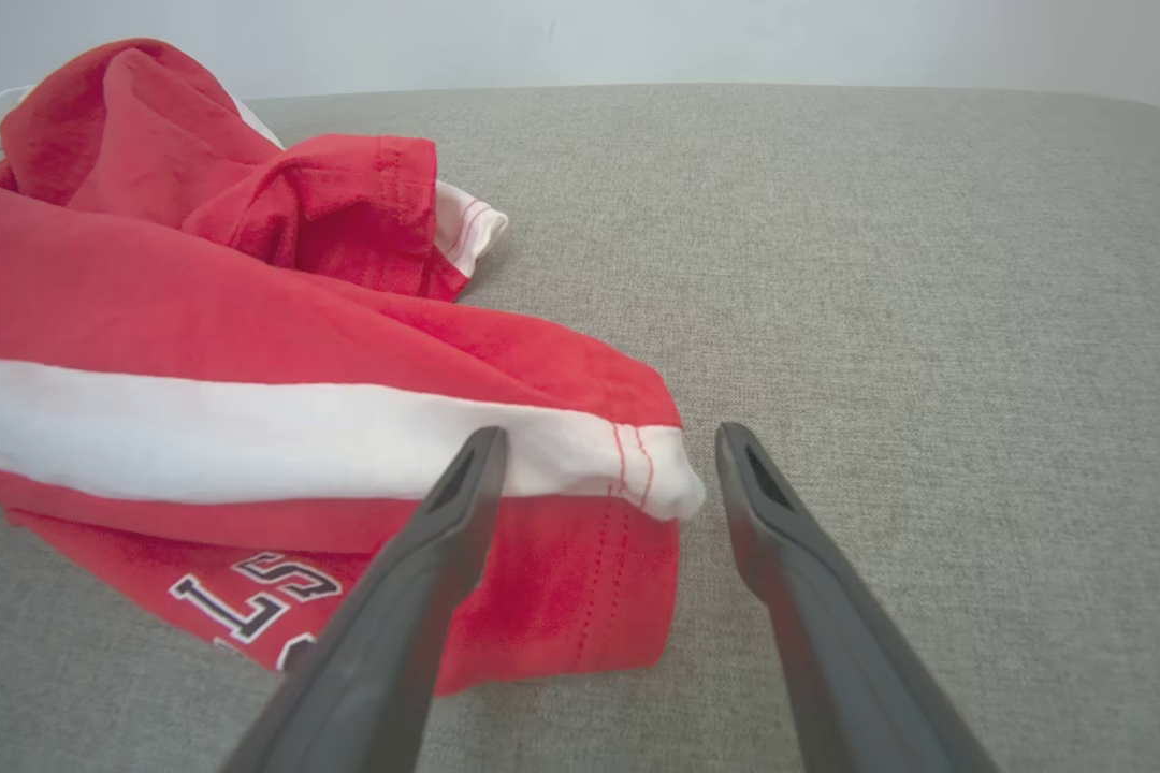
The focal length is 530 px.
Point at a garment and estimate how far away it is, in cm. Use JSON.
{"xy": [225, 379], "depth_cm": 11.7}
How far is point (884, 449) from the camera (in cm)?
14.7
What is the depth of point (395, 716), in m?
0.061
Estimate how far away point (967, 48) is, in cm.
45.2
